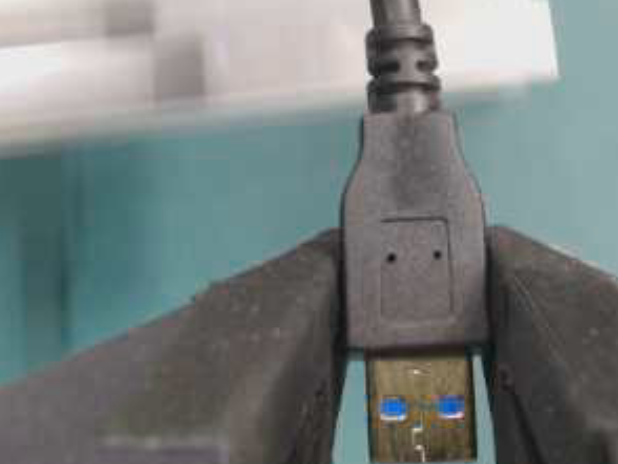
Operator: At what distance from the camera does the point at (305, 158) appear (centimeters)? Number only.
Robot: 22.2
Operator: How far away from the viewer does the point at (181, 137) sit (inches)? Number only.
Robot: 8.7
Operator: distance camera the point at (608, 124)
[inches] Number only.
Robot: 9.0
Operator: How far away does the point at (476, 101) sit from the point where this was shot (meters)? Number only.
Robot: 0.226
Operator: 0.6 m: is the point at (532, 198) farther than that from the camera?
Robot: nope
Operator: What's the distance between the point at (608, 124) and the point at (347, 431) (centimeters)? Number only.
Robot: 6.9
